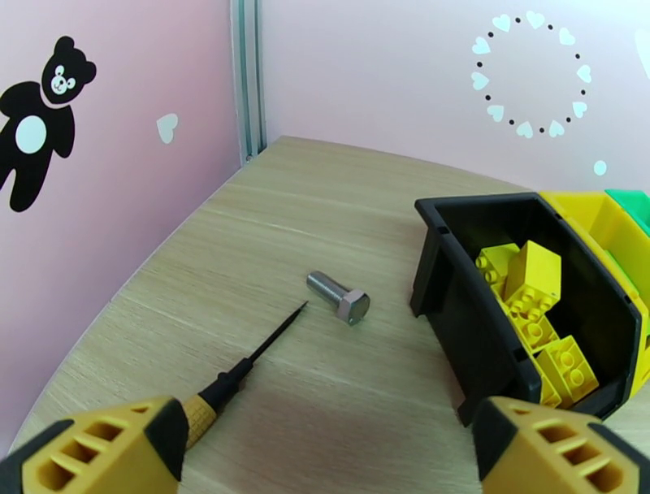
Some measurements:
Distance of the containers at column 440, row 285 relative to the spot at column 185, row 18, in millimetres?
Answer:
Approximately 380 mm.
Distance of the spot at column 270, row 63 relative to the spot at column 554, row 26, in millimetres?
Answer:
Approximately 387 mm.
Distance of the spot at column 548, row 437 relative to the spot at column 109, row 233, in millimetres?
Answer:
Approximately 362 mm.
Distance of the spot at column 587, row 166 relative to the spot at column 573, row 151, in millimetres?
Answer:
Approximately 33 mm.
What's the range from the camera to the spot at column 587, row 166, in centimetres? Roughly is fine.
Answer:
Approximately 35 cm.
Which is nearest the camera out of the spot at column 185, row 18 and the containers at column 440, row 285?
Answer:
The containers at column 440, row 285.
